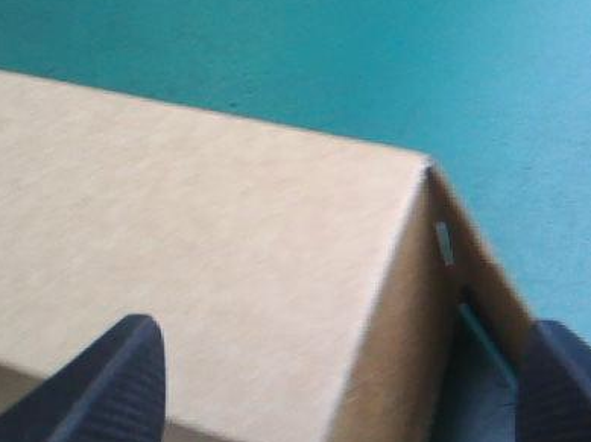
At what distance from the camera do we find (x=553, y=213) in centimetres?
41.2

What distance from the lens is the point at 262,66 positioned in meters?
0.502

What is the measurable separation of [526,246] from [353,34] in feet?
0.601

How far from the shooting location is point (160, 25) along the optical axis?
0.538 metres

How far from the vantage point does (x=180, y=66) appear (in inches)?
20.49

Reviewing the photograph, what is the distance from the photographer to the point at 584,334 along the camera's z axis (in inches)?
15.18

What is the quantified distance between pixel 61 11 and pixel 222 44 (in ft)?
0.461

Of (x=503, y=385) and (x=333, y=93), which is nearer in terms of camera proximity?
(x=503, y=385)

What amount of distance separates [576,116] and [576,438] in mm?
365

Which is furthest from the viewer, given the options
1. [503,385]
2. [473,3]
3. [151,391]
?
[473,3]

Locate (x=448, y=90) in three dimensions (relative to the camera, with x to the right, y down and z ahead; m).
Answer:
(0.095, -0.081, 0.456)

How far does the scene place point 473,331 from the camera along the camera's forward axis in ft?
1.314

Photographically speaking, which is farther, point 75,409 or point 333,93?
point 333,93

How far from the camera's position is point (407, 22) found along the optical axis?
1.582 feet

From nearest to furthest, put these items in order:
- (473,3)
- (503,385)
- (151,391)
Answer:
1. (151,391)
2. (503,385)
3. (473,3)

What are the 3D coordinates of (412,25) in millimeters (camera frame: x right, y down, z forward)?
(76, -128, 481)

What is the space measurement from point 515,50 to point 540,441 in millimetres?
383

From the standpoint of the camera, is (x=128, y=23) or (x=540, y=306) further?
(x=128, y=23)

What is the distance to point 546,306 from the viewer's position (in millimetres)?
395

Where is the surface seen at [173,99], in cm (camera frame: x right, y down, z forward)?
(-8.2, -8.3, 51.0)

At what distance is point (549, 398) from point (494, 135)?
350mm

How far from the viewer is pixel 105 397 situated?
9.7cm

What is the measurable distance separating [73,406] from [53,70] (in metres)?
0.498
